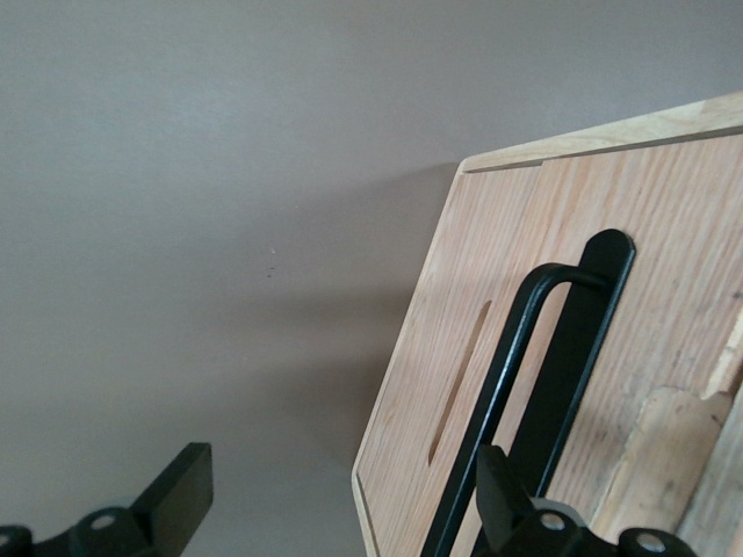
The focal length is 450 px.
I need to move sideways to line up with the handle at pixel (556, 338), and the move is 9.3 centimetres right.
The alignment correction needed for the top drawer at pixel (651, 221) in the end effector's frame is 12.2 centimetres right and 7.4 centimetres up.
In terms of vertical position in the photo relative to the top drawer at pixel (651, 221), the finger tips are further down.
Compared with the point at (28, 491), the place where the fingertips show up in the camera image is higher.
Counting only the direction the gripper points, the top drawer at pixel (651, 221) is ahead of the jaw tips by 2.5 centimetres.
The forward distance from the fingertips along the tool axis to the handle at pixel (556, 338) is 3.8 centimetres.
